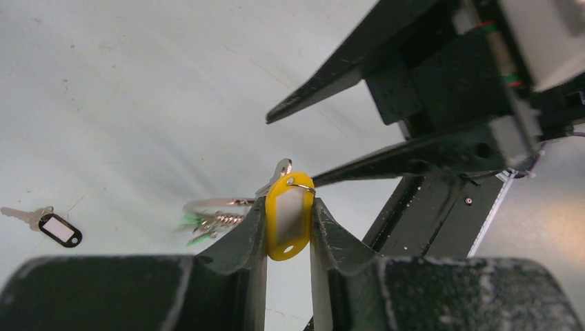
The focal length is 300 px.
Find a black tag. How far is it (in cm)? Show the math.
Position in the image: (55, 227)
Opposite edges: (41, 217), (79, 243)
Size in the image = √((79 - 41)² + (243 - 217)²) = 46 px
True size ≈ 4.9 cm
Distance from the camera = focal length · true size / size in the image = 300 · 4.9 / 46 = 32.0 cm
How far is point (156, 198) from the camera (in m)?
0.363
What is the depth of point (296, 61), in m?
0.439
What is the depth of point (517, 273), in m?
0.034
